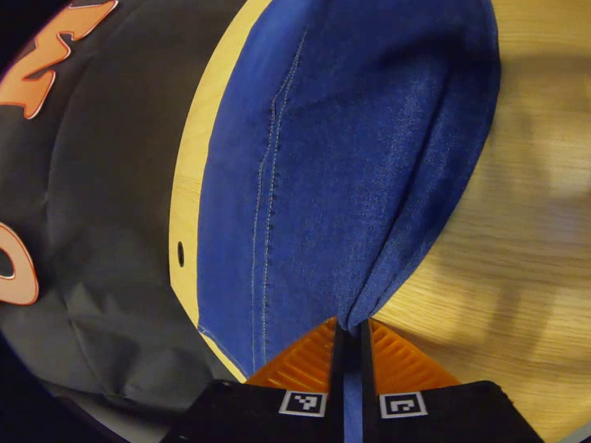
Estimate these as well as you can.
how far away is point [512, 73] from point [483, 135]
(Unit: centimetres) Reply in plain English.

approx 4.0 cm

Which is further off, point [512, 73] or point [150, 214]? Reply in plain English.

The farther one is point [150, 214].

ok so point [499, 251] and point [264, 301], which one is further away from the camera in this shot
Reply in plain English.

It would be point [264, 301].

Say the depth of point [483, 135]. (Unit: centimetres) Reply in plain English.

Somewhere near 8.2 cm.

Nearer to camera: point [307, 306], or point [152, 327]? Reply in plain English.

Point [307, 306], it seems.

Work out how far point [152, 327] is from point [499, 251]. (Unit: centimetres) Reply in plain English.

68.1 cm

